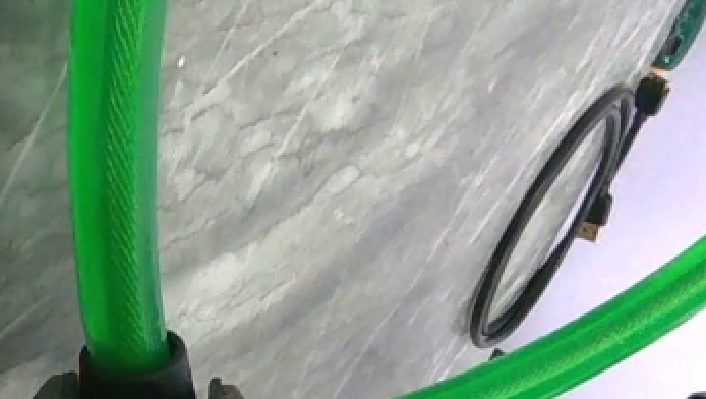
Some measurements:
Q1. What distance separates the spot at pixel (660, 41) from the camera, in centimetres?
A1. 51.5 centimetres

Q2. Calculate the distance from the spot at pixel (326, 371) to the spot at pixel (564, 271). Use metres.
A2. 0.338 metres

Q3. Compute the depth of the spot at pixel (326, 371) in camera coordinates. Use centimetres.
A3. 30.3 centimetres

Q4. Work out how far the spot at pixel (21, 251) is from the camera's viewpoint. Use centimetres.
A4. 13.4 centimetres

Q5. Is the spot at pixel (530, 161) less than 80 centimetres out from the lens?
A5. yes

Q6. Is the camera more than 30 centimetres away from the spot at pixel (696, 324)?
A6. yes

